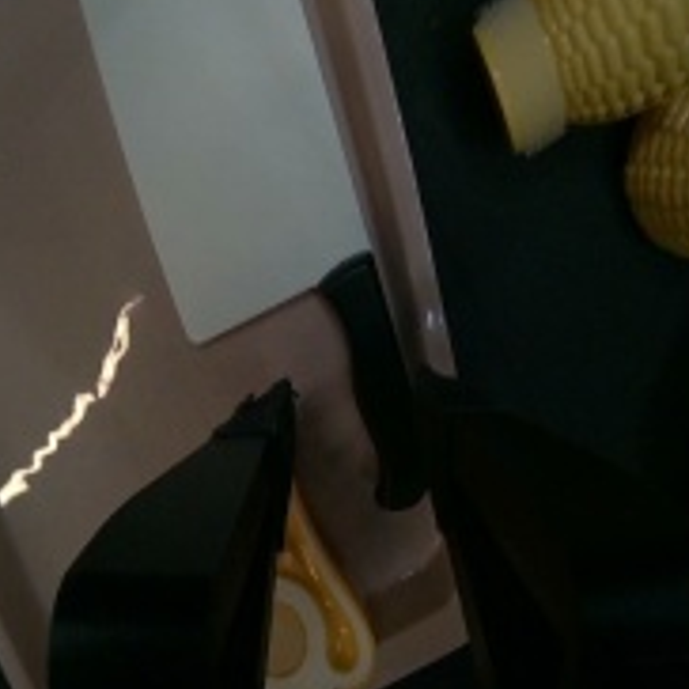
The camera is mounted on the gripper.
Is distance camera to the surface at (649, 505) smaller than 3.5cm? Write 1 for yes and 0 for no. 0
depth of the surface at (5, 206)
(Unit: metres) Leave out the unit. 0.148
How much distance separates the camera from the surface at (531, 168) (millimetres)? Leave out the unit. 163
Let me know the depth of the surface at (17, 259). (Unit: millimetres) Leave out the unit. 151
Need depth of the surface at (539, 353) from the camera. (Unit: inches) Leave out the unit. 6.8
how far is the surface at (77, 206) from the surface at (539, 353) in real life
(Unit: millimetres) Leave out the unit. 130
